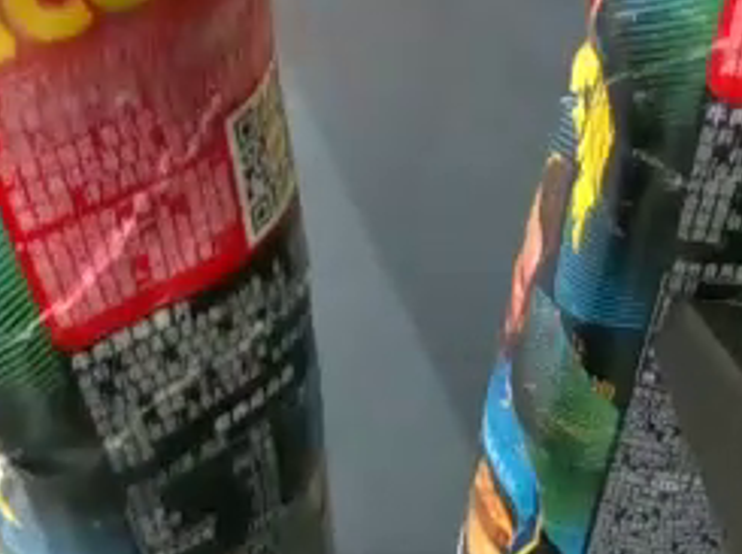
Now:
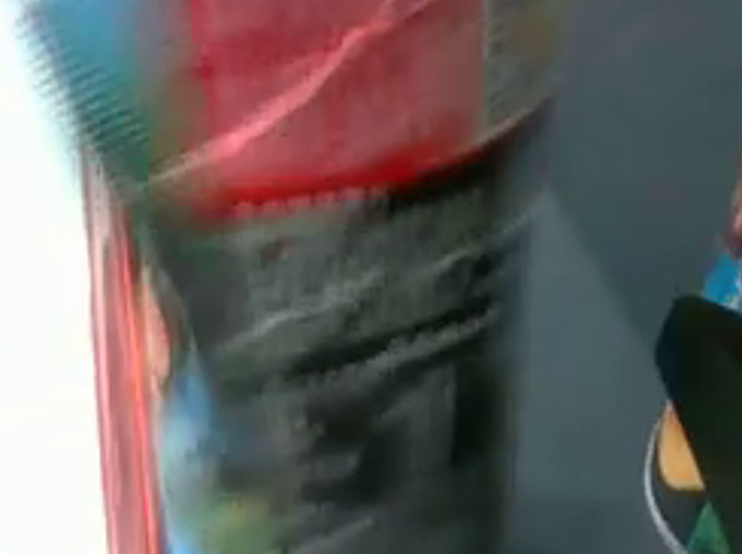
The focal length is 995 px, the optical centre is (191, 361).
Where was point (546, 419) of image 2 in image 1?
[381, 492]
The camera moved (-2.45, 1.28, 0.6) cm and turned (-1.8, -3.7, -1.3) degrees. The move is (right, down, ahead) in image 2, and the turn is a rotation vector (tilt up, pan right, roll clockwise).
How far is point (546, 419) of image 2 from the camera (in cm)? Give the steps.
Same point in image 1: (381, 492)
Lens distortion: small
Without the rotation = (381, 492) rotated by (1.8, 3.7, 1.3) degrees = (445, 467)
Shift in x = 445 - 546 = -101 px
Pixels from centre = 445 - 191 = 254 px
Depth = (focal length * move right - pixels from centre * move ahead) / shift = (995 * (-2.45) - 254 * 0.6) / (-101) = (-2437.75 - 152.4) / (-101) = -2590.15 / (-101) = 25.6 cm
